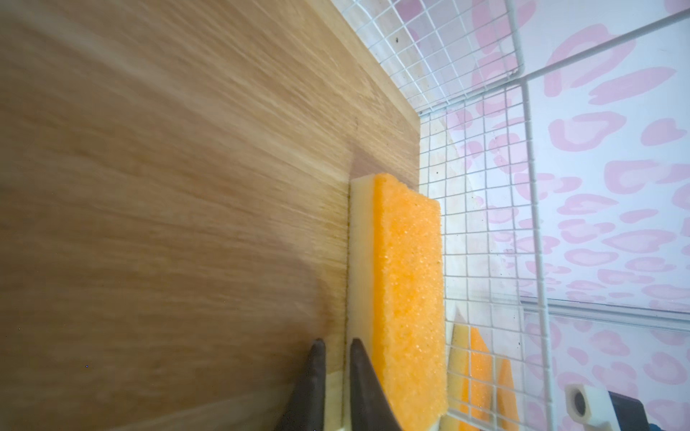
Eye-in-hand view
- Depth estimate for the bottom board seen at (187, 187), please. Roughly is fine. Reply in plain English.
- The bottom board seen at (187, 187) lies at roughly 7 centimeters from the camera.
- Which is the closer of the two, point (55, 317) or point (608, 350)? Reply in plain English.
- Of point (55, 317) and point (608, 350), nearest the camera position is point (55, 317).
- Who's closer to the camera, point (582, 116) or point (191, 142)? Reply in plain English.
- Weighing point (582, 116) against point (191, 142) for camera distance, the nearer is point (191, 142).
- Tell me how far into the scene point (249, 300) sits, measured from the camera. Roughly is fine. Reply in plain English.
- The distance between the lens and point (249, 300) is 8 centimeters.
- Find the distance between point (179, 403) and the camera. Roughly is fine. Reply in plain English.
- By my estimate, point (179, 403) is 6 centimeters from the camera.
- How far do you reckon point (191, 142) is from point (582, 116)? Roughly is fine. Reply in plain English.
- Between point (191, 142) and point (582, 116), the distance is 40 centimeters.
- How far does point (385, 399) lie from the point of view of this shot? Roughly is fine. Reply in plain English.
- Seen from the camera, point (385, 399) lies at a depth of 6 centimeters.
